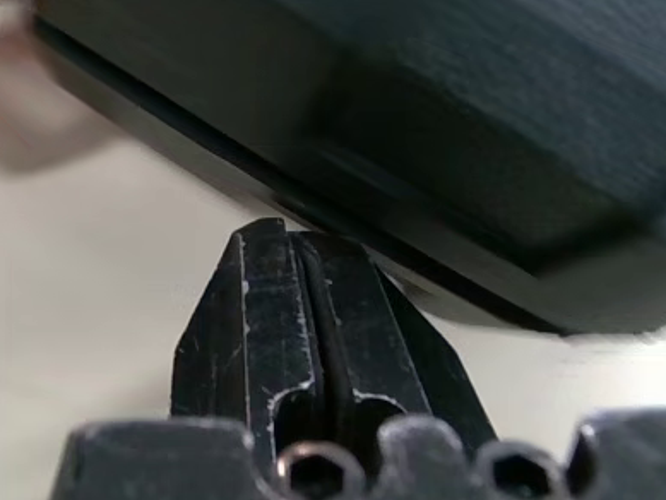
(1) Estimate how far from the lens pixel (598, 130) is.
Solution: Maybe 5.8 centimetres.
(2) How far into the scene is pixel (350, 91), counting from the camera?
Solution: Maybe 6.4 centimetres.
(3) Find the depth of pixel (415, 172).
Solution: Depth: 6.8 centimetres.
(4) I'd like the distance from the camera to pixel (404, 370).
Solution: Roughly 6.7 centimetres.
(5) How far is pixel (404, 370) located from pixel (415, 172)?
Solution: 1.9 centimetres
